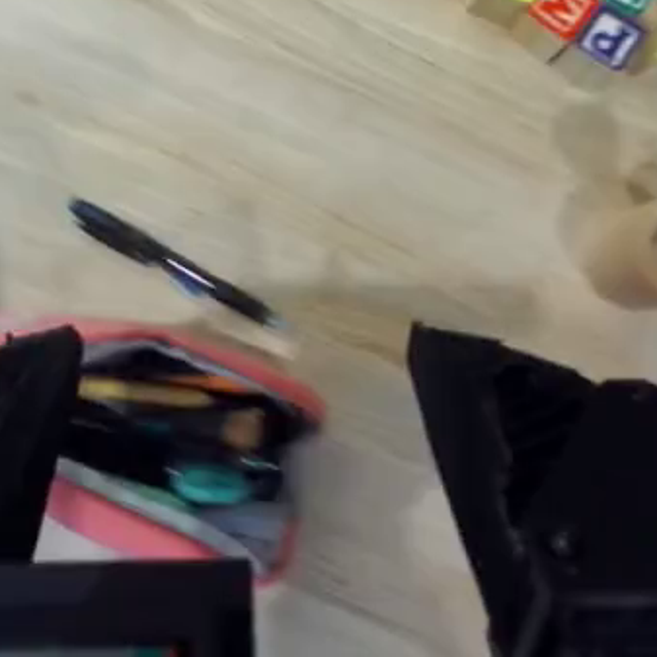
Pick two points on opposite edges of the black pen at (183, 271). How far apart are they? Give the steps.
Real size ≈ 14.0 cm
Opposite edges: (68, 206), (282, 326)
Size in pixels = √((282 - 68)² + (326 - 206)²) = 245 px
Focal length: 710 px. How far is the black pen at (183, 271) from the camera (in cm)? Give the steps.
Depth = focal length · real size / size in pixels = 710 · 14.0 / 245 = 40.6 cm
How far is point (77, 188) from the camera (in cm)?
41.4
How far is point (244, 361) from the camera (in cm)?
39.9
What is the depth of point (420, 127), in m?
0.415
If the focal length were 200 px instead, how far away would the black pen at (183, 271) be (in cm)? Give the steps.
Depth = focal length · real size / size in pixels = 200 · 14.0 / 245 = 11.4 cm
